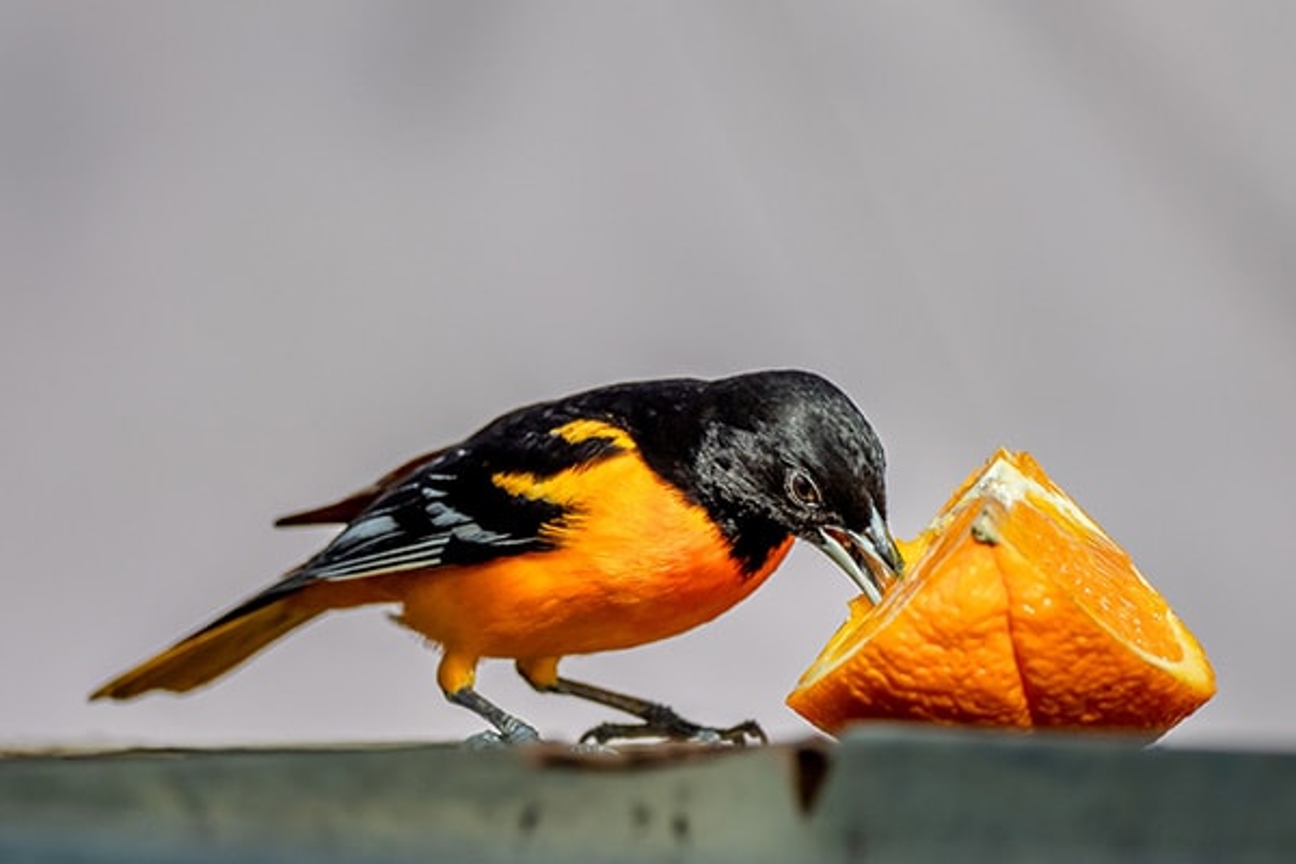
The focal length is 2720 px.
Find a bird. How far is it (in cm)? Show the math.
Position in the image: (584, 538)
Endpoints: (91, 694), (882, 461)
Span in the image = √((882 - 91)² + (694 - 461)²) = 825 px
Physical span ≈ 19.0 cm
Distance = focal length × physical span / span in the image = 2720 × 19.0 / 825 = 62.6 cm
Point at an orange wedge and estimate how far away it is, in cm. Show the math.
Position in the image: (1009, 623)
Endpoints: (824, 649), (1178, 618)
Span in the image = √((1178 - 824)² + (649 - 618)²) = 355 px
Physical span ≈ 6.0 cm
Distance = focal length × physical span / span in the image = 2720 × 6.0 / 355 = 46.0 cm
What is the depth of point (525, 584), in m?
0.62
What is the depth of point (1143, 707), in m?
0.47
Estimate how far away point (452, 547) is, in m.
0.64
